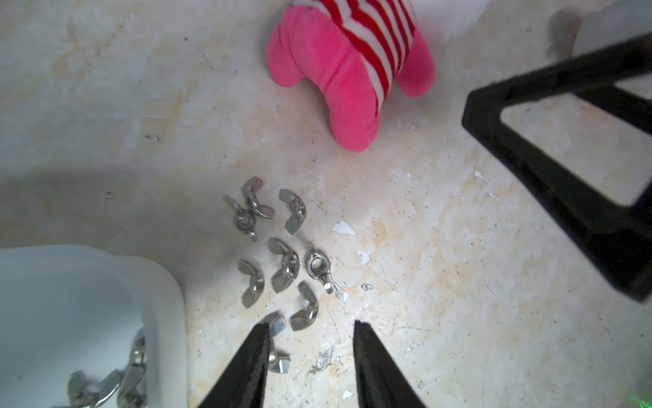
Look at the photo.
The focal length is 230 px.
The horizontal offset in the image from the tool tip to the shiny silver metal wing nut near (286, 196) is 2.6 centimetres to the left.
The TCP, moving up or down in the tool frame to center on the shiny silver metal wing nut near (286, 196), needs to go 0.8 centimetres up.
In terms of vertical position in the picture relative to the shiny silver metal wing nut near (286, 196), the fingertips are further down.
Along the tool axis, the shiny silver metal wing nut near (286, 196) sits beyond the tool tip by 11.0 centimetres.
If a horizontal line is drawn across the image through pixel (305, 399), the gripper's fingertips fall above it.
